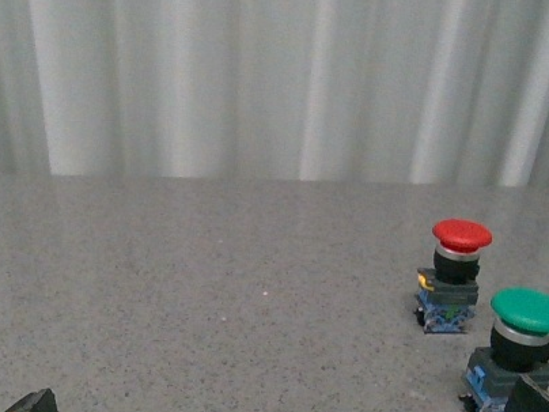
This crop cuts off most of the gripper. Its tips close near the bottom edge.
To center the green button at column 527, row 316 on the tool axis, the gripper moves 147 millimetres to the right and 81 millimetres down.
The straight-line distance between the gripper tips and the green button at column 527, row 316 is 228 millimetres.
